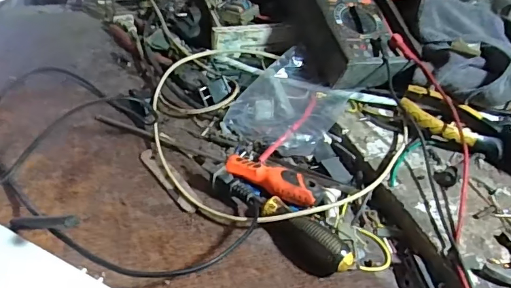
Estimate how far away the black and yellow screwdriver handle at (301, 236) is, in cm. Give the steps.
Endpoints: (262, 207), (348, 269)
Actual size ≈ 8.7 cm
Size in the image = sqrt((348 - 262)^2 + (269 - 207)^2) = 106 px
Focal length ≈ 450 px
Depth = focal length * actual size / size in the image = 450 * 8.7 / 106 = 36.9 cm
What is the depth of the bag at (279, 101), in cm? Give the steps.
Endpoints: (296, 47), (227, 132)
Actual size ≈ 12.1 cm
Size in the image = sqrt((296 - 227)^2 + (132 - 47)^2) = 109 px
Depth = focal length * actual size / size in the image = 450 * 12.1 / 109 = 50.0 cm
